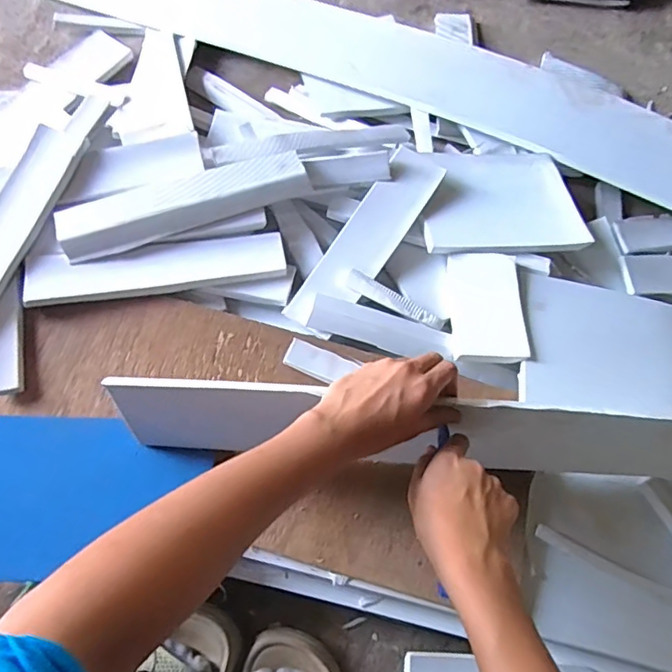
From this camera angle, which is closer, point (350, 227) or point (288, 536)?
point (288, 536)

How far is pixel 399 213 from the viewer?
684 mm

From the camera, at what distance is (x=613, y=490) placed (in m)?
0.57

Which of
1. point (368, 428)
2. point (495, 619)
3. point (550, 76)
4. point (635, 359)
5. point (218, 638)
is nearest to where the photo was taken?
point (495, 619)

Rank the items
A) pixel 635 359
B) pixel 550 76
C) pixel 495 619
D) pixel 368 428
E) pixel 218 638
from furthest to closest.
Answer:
pixel 550 76 > pixel 635 359 > pixel 218 638 > pixel 368 428 > pixel 495 619

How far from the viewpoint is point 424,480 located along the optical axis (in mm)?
416

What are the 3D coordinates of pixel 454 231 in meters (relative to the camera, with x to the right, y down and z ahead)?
(0.149, -0.131, 0.689)

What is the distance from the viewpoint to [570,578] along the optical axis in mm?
545

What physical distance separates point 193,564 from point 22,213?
50.6 cm

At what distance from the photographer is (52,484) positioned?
1.784ft

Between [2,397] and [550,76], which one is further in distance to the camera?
[550,76]

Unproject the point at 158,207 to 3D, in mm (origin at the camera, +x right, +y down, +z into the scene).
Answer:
(-208, -150, 642)

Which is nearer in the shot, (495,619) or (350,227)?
(495,619)

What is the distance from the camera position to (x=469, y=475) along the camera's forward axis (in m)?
0.41

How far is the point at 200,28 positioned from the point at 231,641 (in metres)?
0.89

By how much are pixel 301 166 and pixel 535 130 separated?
389mm

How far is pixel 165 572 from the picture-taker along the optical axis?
0.27 metres

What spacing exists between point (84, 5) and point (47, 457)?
80.7 cm

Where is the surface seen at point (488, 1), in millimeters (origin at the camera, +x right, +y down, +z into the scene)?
(277, -609, 995)

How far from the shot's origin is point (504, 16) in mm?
986

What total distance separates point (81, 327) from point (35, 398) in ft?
0.29

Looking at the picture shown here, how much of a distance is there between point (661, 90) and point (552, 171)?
0.35 metres

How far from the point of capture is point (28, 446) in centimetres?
54.6
